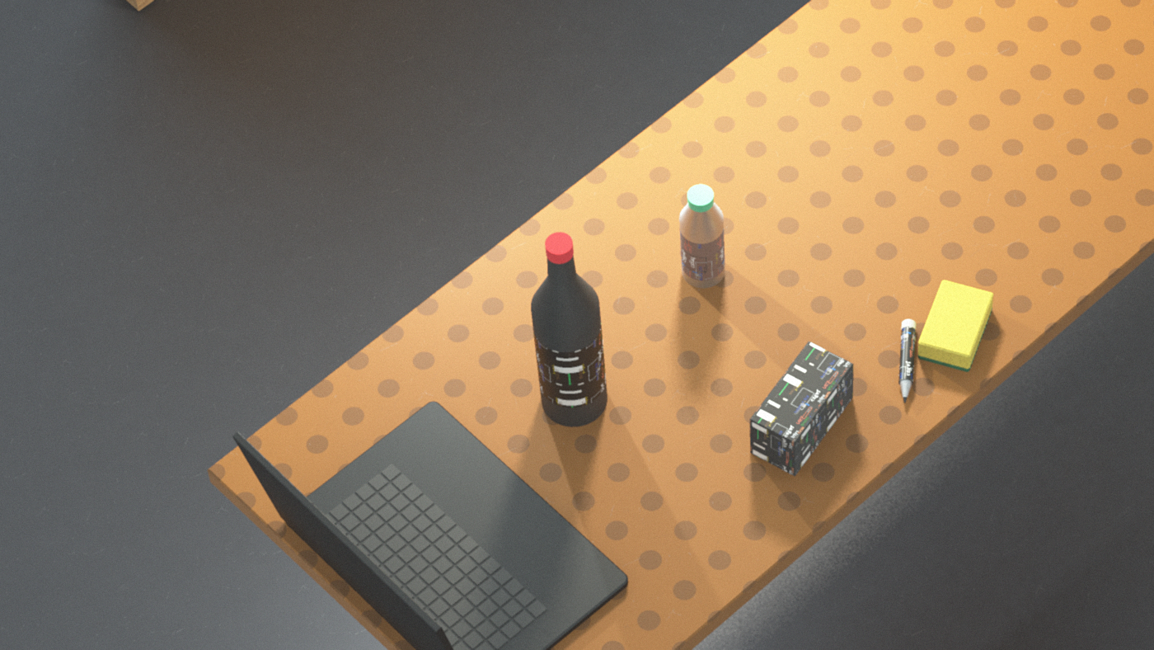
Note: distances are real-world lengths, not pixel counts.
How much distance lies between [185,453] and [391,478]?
967 millimetres

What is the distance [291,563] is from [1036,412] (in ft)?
3.439

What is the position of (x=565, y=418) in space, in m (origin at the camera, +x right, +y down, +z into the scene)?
(-0.014, 0.106, 3.813)

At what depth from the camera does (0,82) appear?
5096mm

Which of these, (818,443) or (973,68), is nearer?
(818,443)

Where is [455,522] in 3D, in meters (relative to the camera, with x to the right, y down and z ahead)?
(-0.136, 0.220, 3.746)

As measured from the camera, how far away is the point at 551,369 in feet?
12.270

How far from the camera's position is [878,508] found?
180.13 inches

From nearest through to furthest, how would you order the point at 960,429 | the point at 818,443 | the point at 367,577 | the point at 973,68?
the point at 367,577 < the point at 818,443 < the point at 973,68 < the point at 960,429

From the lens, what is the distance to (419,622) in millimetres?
3480

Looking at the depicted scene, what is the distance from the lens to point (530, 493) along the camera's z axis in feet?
12.345

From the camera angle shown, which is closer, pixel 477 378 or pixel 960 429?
pixel 477 378

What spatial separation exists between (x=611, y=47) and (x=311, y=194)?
1.682 ft

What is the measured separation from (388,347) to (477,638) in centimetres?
41.3

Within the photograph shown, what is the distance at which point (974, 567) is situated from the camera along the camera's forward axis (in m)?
4.514

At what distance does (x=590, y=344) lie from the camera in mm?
3708

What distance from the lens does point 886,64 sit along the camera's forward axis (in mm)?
4104

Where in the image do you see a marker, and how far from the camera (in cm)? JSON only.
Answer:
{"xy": [907, 356], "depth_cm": 383.6}
